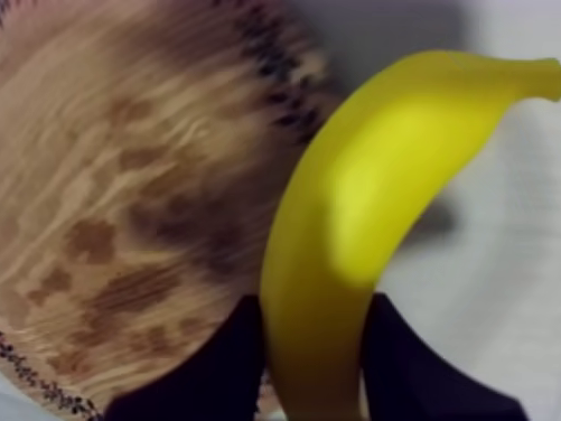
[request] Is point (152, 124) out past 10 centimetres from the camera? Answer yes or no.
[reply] yes
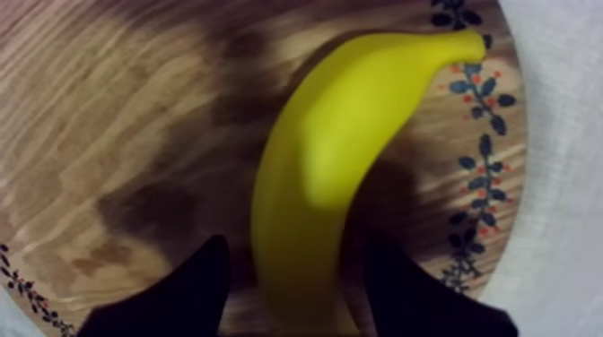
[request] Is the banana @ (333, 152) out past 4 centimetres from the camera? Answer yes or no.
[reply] yes
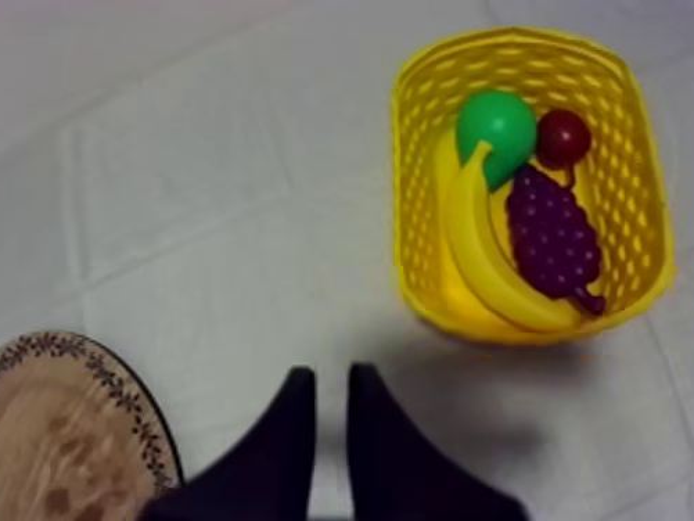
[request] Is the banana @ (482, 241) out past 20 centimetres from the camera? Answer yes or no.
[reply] yes
